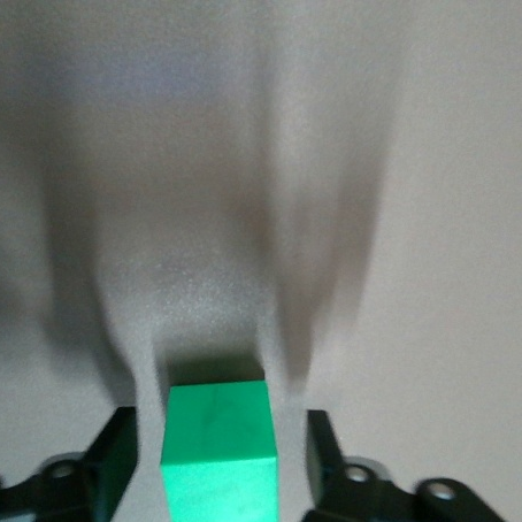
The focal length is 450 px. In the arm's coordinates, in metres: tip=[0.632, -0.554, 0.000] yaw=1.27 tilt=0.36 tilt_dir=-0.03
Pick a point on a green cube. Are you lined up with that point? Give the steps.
Green cube: at (217, 454)
Going straight down, the gripper lands at: (221, 449)
Error right in the picture ≈ -0.002 m
Error up in the picture ≈ 0.023 m
Picture right, in the arm's axes = (cos(yaw), sin(yaw)) = (cos(1.27), sin(1.27)) = (0.296, 0.955)
Picture up, in the arm's axes = (-sin(yaw), cos(yaw)) = (-0.955, 0.296)
Move = error right × picture right + error up × picture up = -0.002 × (0.296, 0.955) + 0.023 × (-0.955, 0.296) = (-0.023, 0.005) m
Target = tip + move = (0.632, -0.554) + (-0.023, 0.005) = (0.609, -0.549) m
Length of the move = √((-0.023)² + 0.005²) = 0.024 m
Lined up (within 0.02 m)? 0.024 ≥ 0.02, so no
